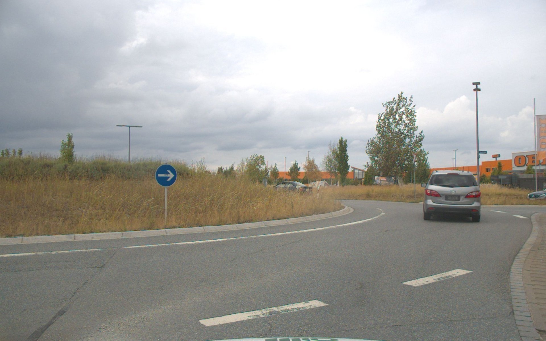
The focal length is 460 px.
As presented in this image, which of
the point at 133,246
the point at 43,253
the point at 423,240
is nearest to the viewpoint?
the point at 43,253

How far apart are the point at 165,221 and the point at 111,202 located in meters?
2.72

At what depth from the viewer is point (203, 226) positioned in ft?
38.4

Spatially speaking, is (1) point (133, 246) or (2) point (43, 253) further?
(1) point (133, 246)

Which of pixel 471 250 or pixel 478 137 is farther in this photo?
pixel 478 137

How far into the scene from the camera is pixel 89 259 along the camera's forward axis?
775cm

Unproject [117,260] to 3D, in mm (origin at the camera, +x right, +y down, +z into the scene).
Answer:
(-2652, 1470, 7631)

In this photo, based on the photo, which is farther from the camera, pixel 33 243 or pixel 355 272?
pixel 33 243

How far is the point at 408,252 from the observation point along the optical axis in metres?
8.39

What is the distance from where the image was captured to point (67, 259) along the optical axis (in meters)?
7.81

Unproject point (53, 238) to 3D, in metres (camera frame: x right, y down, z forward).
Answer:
(-4.80, 1.45, 9.81)

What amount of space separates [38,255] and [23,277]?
1.79 meters

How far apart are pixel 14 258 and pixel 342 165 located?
174 ft

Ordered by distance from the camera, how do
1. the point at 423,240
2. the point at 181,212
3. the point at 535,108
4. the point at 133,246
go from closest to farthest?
the point at 133,246 < the point at 423,240 < the point at 181,212 < the point at 535,108

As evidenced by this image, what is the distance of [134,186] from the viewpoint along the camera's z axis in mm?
15850

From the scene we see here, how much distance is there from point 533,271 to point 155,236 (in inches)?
296

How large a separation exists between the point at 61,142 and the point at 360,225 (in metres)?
14.1

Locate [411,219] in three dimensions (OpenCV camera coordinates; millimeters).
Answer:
(4384, 1619, 14967)

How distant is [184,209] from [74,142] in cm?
893

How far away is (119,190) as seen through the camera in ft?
45.1

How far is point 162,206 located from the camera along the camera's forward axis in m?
14.0

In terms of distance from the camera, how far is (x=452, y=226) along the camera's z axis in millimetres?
13867

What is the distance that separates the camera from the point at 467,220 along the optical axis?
1474cm
